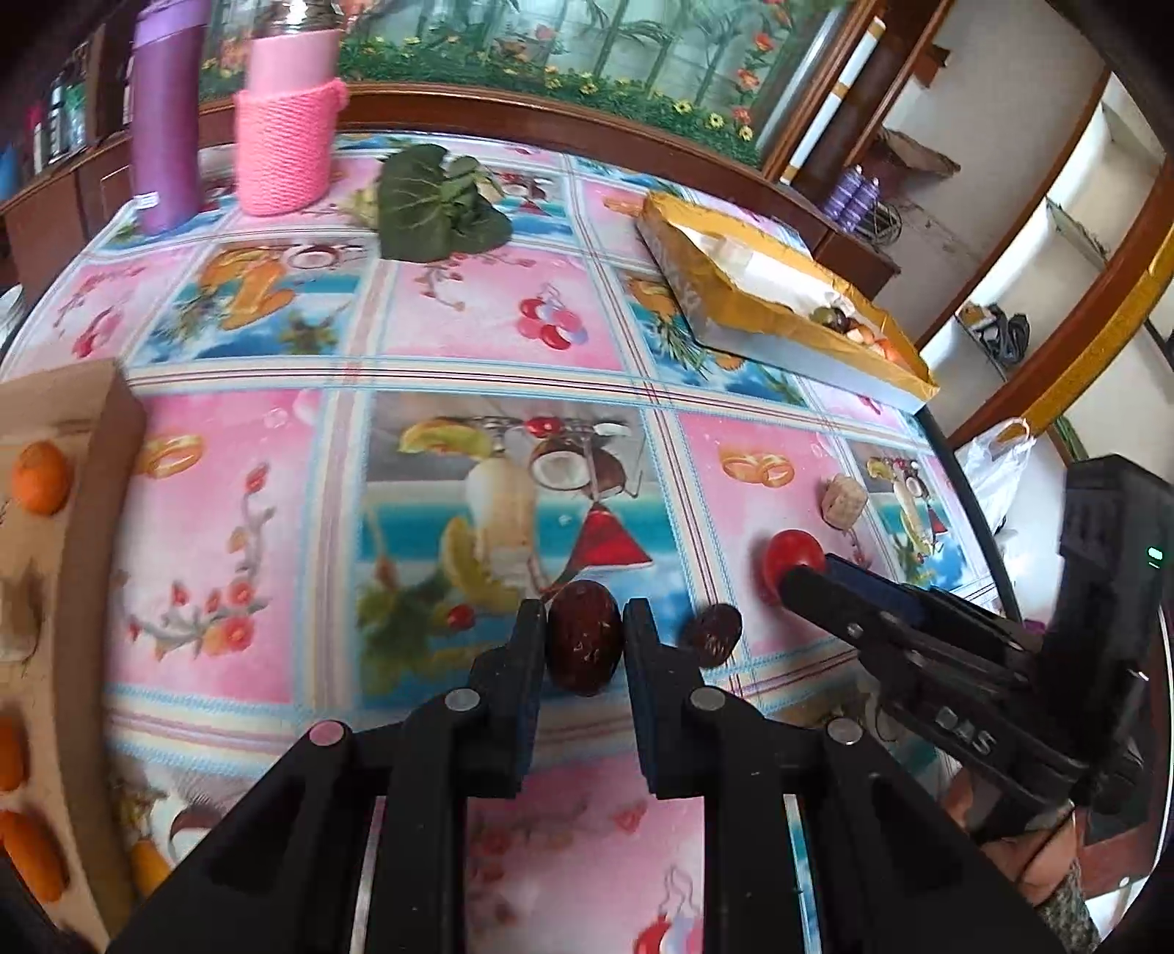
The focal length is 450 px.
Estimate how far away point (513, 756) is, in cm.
6.8
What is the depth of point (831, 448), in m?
0.266
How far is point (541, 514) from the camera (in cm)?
17.1
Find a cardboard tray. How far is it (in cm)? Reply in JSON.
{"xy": [731, 319], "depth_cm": 25.0}
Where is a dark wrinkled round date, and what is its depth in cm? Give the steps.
Location: (585, 630)
Endpoints: (584, 580), (584, 696)
Span in the image = 696 − 580 = 116 px
Real span ≈ 3.2 cm
Distance from the camera = focal length × real span ÷ span in the image = 450 × 3.2 ÷ 116 = 12.4 cm
